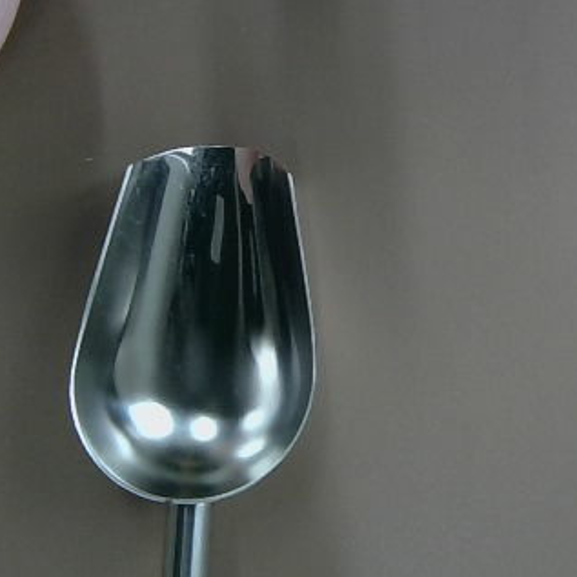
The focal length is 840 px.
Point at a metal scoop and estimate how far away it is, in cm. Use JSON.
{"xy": [193, 350], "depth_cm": 34.8}
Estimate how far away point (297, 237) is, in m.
0.36
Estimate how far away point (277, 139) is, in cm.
38.1
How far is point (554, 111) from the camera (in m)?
0.38
